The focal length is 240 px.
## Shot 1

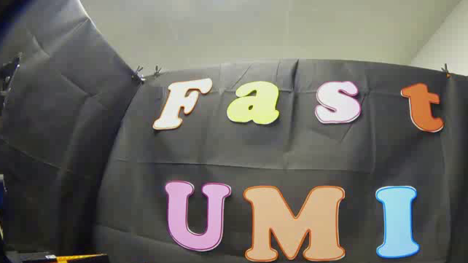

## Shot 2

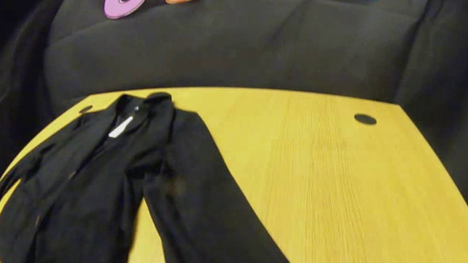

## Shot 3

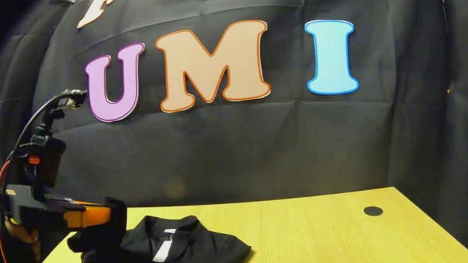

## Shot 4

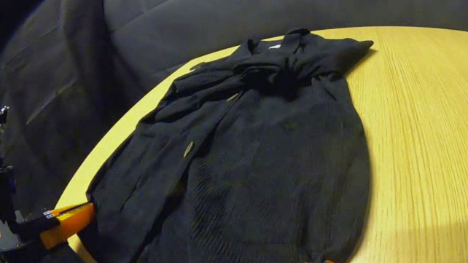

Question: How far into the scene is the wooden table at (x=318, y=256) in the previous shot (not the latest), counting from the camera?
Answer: That's 36.2 centimeters.

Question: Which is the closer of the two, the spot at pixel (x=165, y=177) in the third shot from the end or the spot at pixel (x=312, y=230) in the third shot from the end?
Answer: The closer one is the spot at pixel (x=312, y=230) in the third shot from the end.

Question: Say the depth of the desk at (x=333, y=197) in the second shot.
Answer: Close to 27.5 centimeters.

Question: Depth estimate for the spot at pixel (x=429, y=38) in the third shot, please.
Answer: Maybe 61.5 centimeters.

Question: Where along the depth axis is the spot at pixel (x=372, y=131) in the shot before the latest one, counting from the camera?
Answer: About 67.5 centimeters from the camera.

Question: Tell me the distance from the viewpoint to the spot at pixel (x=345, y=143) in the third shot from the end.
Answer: Around 39.4 centimeters.

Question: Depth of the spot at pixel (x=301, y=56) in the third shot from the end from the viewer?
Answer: 66.6 centimeters or so.

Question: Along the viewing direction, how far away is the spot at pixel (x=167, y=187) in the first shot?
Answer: Approximately 95.1 centimeters.

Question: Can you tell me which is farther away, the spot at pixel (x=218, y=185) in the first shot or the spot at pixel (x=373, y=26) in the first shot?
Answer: I think the spot at pixel (x=373, y=26) in the first shot.

